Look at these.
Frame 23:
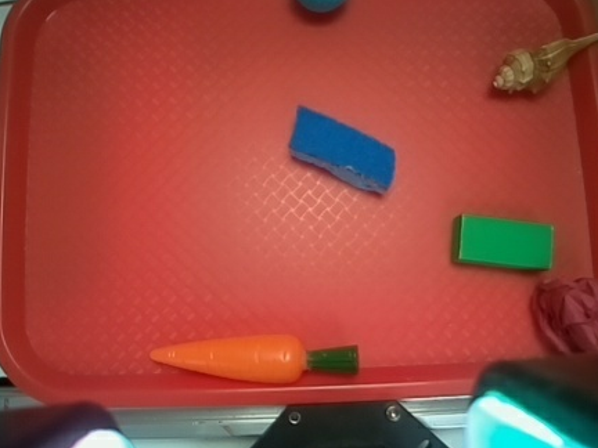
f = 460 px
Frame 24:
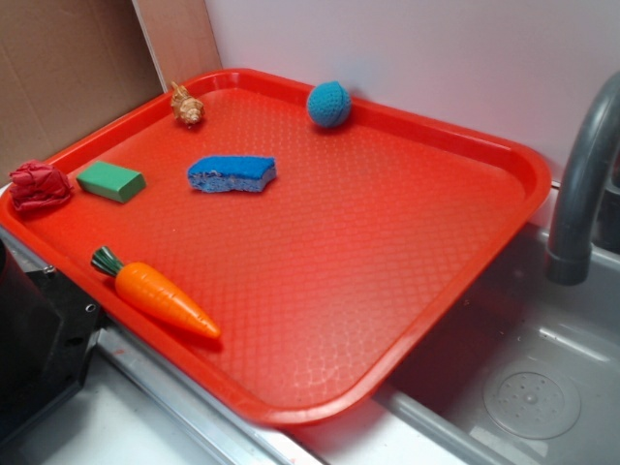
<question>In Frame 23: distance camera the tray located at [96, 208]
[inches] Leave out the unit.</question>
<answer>11.2</answer>
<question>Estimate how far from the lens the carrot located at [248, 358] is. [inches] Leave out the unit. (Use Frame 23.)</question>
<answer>10.0</answer>
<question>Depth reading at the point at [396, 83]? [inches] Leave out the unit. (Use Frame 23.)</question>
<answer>11.8</answer>
